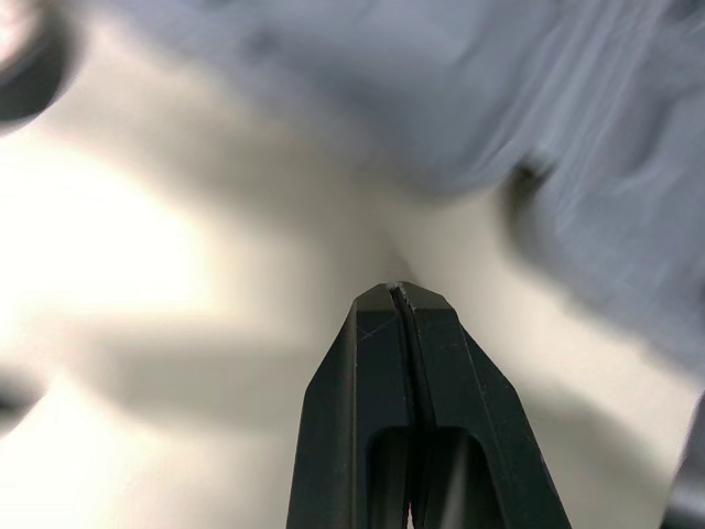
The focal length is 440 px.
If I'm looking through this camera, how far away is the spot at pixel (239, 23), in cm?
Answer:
Depth: 10.2 cm.
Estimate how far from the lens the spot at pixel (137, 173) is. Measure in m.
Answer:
Depth: 0.099 m.
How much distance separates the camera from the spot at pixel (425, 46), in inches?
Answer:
It's about 4.4 in away.
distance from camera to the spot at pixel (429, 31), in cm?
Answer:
Looks like 11.3 cm.
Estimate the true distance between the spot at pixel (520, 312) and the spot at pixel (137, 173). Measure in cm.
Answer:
Close to 9.7 cm.
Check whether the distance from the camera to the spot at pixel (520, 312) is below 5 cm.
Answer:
no
